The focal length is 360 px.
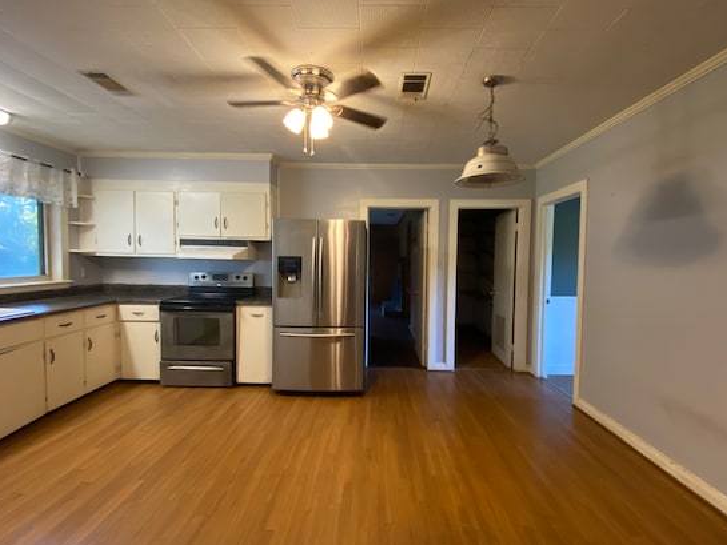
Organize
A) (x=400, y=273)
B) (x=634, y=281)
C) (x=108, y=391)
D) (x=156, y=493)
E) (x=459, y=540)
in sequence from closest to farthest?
(x=459, y=540), (x=156, y=493), (x=634, y=281), (x=108, y=391), (x=400, y=273)

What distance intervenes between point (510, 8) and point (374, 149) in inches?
81.5

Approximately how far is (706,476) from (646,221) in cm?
155

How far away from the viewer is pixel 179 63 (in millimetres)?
2103

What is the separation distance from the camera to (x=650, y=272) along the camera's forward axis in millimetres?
2336

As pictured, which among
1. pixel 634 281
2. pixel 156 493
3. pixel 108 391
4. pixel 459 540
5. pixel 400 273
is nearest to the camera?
pixel 459 540

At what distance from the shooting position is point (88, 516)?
1853mm

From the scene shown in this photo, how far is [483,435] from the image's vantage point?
2665 mm

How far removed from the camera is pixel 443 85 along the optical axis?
225 cm

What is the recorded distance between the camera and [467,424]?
284 cm

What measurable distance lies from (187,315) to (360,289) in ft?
5.65

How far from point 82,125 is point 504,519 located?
422cm

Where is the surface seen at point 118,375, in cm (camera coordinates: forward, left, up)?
(369, 246, -104)

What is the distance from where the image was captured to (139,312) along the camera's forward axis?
3.65 m

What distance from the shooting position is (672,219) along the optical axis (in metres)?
2.16

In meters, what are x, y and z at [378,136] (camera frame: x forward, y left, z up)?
(3.18, -0.14, 1.21)

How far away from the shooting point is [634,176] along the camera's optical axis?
8.17 ft

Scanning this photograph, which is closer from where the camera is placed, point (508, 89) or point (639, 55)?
point (639, 55)

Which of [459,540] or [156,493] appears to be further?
[156,493]

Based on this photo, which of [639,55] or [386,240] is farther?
[386,240]

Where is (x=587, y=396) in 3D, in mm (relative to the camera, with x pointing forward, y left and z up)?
(3015, -1944, -1075)

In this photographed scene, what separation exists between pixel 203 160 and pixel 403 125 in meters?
2.26

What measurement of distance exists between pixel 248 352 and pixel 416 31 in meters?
3.06
